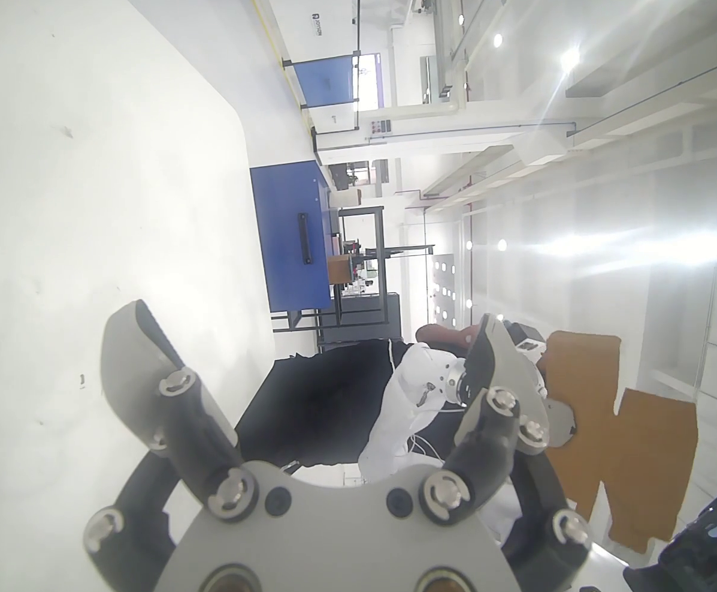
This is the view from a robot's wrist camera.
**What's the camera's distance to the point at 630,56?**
approx. 371.5 centimeters

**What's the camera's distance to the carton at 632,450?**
approx. 30.3 centimeters

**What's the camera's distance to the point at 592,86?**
approx. 444.9 centimeters

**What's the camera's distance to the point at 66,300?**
approx. 20.4 centimeters

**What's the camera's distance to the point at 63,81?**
approx. 20.7 centimeters

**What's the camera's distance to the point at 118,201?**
approx. 27.0 centimeters

